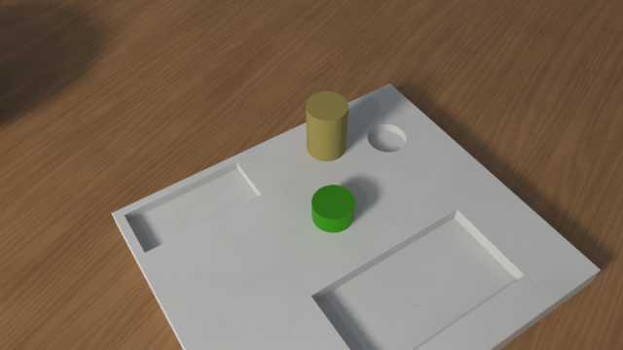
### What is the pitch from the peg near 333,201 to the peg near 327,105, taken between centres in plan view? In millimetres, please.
about 54 millimeters

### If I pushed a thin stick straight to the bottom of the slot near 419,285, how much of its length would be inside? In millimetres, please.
about 8 millimeters

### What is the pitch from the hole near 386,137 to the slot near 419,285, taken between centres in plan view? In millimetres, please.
about 106 millimeters

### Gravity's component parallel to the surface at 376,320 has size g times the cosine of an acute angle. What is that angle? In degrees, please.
about 90 deg

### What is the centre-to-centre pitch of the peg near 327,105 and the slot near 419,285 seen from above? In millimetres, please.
about 109 millimeters

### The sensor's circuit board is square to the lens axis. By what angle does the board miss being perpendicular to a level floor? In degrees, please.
about 50 deg

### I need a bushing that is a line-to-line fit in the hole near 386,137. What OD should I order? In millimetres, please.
about 25 millimeters

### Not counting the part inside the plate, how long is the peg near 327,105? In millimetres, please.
about 35 millimeters

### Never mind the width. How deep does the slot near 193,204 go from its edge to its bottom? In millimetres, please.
about 6 millimeters

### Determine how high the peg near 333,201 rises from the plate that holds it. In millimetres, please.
about 13 millimeters

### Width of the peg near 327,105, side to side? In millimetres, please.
about 25 millimeters

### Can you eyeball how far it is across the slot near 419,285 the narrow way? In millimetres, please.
about 52 millimeters

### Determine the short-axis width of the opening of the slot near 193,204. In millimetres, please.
about 31 millimeters

